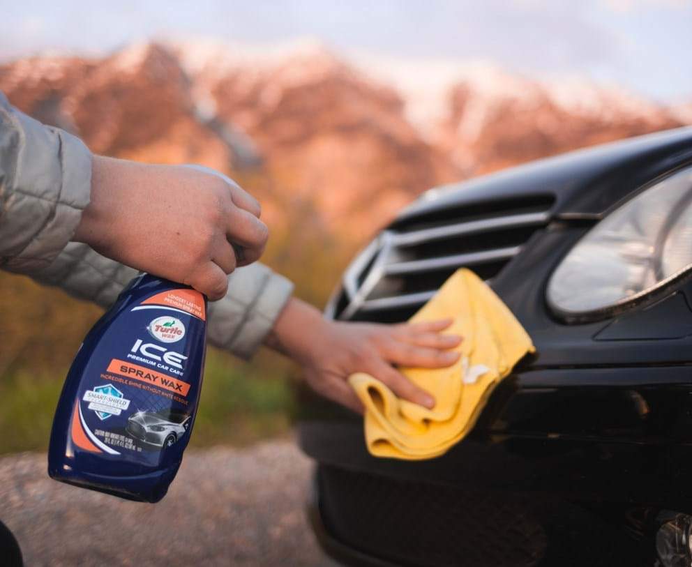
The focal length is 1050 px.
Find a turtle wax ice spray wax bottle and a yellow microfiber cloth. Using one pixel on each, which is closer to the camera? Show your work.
Turtle wax ice spray wax bottle: pixel (132, 393), depth ≈ 91.5 cm
Yellow microfiber cloth: pixel (450, 381), depth ≈ 106.2 cm
Depths: 91.5 < 106.2
Answer: turtle wax ice spray wax bottle
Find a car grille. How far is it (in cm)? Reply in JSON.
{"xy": [435, 256], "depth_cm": 128.1}
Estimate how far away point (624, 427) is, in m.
0.939
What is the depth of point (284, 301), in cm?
117.3
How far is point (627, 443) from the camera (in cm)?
93.7
